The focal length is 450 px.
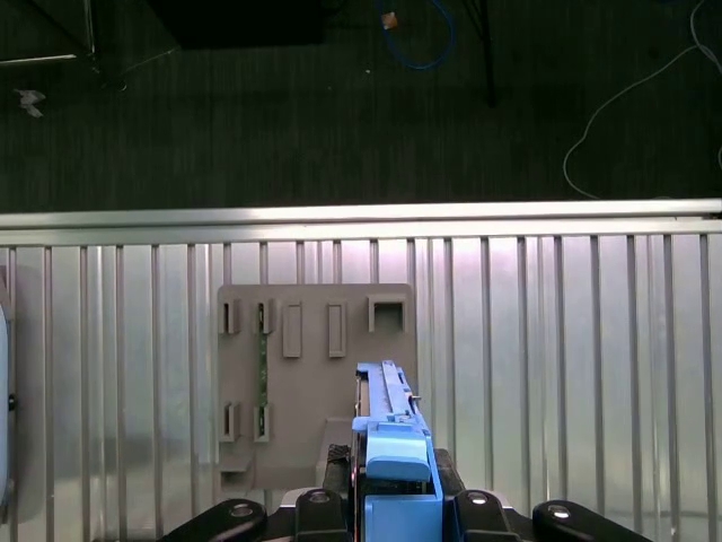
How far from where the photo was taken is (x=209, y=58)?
4.290 feet

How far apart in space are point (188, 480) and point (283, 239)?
11.00 inches

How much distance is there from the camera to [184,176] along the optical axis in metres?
1.303

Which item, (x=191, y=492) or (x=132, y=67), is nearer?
(x=191, y=492)

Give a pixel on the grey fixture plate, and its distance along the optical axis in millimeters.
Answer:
(299, 384), 469 millimeters

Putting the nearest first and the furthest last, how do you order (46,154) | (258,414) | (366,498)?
1. (366,498)
2. (258,414)
3. (46,154)

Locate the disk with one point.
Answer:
(386, 418)

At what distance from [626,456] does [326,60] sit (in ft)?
4.049

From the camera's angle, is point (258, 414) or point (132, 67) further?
point (132, 67)

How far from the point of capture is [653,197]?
4.286 ft

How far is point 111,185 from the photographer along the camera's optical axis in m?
1.302

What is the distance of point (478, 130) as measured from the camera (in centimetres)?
130.1

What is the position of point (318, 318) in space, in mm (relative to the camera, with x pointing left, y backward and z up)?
(45, -469, -44)

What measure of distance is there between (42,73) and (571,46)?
5.142 feet

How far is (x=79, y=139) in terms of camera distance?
1.303 meters

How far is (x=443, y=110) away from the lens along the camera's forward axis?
4.268ft

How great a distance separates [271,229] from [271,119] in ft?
3.069

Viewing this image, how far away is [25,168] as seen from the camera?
1.300 metres

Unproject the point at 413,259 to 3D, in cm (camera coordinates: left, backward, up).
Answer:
(-5.6, -48.1, 1.9)
